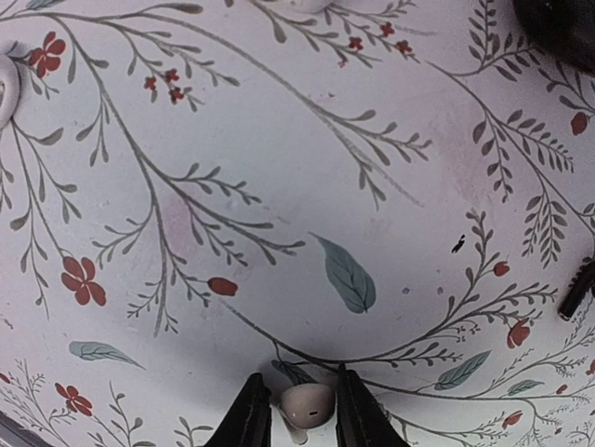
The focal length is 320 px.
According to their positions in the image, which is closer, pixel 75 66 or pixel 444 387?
pixel 75 66

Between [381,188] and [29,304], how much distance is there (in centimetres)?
12.9

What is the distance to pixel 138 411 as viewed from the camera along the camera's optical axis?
3.81 inches

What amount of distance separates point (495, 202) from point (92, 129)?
11.9 cm

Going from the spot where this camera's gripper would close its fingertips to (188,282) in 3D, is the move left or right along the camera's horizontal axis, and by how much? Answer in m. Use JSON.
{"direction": "left", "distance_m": 0.033}

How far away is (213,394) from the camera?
9.4cm

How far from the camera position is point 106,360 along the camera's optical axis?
0.091 meters

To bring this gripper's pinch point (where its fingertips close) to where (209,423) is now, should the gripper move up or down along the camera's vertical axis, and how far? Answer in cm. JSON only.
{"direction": "down", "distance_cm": 2.2}

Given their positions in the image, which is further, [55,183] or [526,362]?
[526,362]

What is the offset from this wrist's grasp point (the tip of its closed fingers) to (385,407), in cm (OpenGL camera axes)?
(3.0, -1.4, -0.5)

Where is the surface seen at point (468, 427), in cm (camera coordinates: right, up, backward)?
(7.4, -9.0, -10.4)

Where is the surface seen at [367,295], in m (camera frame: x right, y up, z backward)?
(0.020, -0.021, -0.087)

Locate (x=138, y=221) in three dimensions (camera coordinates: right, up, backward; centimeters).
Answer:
(-4.4, 0.0, -8.1)

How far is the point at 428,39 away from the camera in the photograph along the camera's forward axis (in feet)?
0.235

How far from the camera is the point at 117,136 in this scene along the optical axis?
75 millimetres

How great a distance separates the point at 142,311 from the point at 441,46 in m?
0.116

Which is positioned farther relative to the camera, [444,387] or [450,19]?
[444,387]

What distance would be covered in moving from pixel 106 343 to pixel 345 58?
0.115 metres

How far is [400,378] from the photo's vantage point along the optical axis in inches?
3.74

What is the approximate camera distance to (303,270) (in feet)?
0.279

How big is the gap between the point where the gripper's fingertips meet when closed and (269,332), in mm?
23

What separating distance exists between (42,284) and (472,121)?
0.147 m

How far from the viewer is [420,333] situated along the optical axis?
9.1 cm

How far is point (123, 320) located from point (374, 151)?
3.57 inches

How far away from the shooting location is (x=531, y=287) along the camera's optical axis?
0.089m
